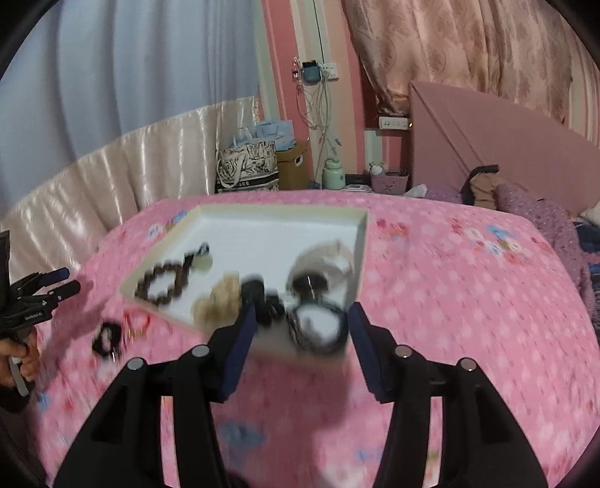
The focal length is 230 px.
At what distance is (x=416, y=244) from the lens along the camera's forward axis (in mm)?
292

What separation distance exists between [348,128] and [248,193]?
807mm

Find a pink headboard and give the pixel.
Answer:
(488, 135)

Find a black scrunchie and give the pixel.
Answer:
(107, 338)

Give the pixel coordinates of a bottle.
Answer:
(334,175)

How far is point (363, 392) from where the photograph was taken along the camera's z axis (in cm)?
16.3

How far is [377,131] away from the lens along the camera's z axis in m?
1.008

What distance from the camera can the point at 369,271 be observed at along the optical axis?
27.6 centimetres

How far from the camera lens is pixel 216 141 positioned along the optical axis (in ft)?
2.387

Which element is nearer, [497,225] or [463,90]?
[497,225]

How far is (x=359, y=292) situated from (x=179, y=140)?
2.449 feet

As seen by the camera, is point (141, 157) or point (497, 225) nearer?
point (497, 225)

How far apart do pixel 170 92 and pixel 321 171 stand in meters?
0.884

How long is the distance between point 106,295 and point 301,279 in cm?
34.3

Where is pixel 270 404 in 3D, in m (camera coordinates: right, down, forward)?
(-0.025, 0.136, 0.164)

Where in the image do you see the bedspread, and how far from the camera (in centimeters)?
[450,300], 21.1 centimeters

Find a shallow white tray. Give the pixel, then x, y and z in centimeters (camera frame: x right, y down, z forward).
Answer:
(270,233), at (-4.7, -2.2, 36.9)

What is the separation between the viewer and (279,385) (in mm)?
179

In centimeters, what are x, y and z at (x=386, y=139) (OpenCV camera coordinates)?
(43.5, -54.1, 102.1)

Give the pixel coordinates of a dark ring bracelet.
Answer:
(319,327)

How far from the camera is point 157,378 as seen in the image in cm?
6.3

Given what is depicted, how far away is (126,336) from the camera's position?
9.04 inches

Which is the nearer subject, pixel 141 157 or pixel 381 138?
pixel 141 157
